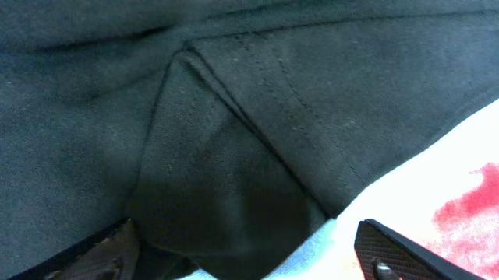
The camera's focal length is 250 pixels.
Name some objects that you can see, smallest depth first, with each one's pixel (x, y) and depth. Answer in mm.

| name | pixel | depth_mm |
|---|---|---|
| black cloth garment | [228, 132] | 95 |
| light blue fabric | [313, 248] | 115 |
| red and white cloth | [444, 199] | 115 |

